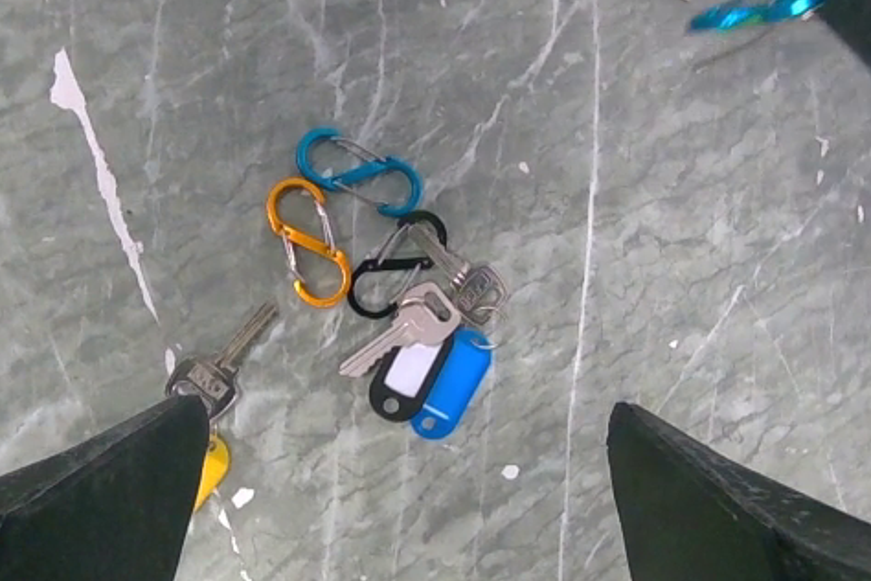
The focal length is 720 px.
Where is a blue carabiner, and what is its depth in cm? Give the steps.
Pixel: (373, 166)
Opposite edges: (298, 144), (420, 200)
Apparent size = sqrt((420 - 298)^2 + (200 - 144)^2) = 134 px
Real size: about 5.2 cm
Distance = focal length * real size / apparent size = 720 * 5.2 / 134 = 27.9 cm
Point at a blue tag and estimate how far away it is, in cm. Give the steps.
Pixel: (467, 361)
Opposite edges: (428, 437), (480, 334)
Apparent size = sqrt((480 - 428)^2 + (437 - 334)^2) = 115 px
Real size: about 4.8 cm
Distance = focal length * real size / apparent size = 720 * 4.8 / 115 = 30.1 cm
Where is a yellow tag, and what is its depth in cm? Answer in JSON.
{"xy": [219, 466], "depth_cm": 27.3}
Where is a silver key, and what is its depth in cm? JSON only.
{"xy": [199, 377], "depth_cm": 27.2}
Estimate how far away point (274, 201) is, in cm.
27.6
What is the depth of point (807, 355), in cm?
35.8
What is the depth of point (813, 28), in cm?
35.3
